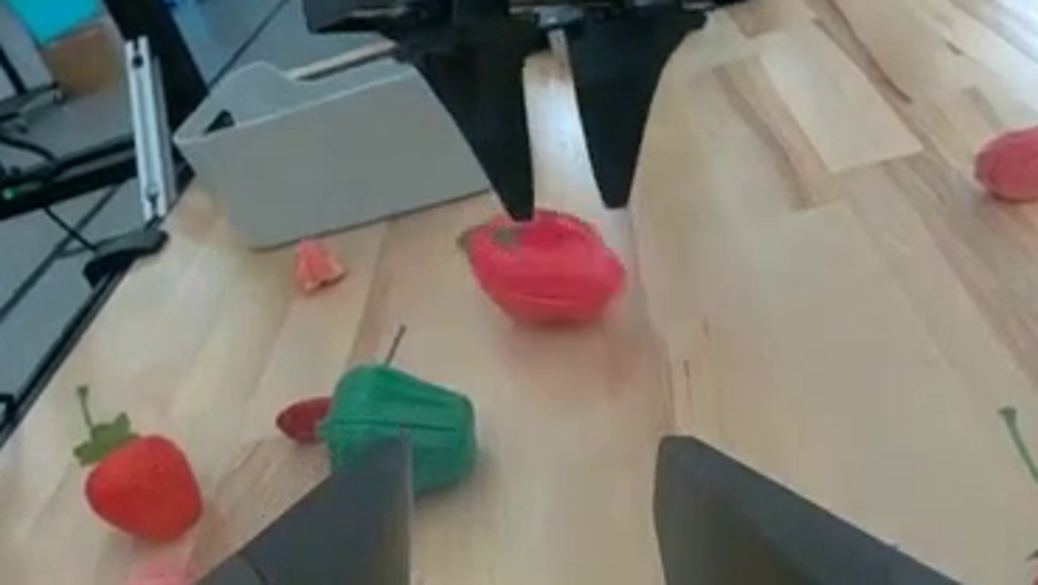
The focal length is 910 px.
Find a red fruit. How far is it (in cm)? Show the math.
Pixel: (544, 262)
Opposite edges: (471, 267), (623, 267)
Size in pixels = 623 - 471 = 152 px
True size ~ 6.3 cm
Distance from the camera = focal length * true size / size in pixels = 910 * 6.3 / 152 = 37.7 cm
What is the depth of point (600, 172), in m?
0.375
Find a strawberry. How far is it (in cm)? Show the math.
Pixel: (144, 499)
Opposite edges: (98, 516), (150, 436)
Size in pixels = sqrt((150 - 98)**2 + (516 - 436)**2) = 95 px
True size ~ 3.5 cm
Distance from the camera = focal length * true size / size in pixels = 910 * 3.5 / 95 = 33.5 cm
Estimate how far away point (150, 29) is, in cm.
71.3
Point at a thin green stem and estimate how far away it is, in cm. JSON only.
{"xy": [1008, 412], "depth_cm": 27.0}
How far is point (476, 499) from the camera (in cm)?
32.1
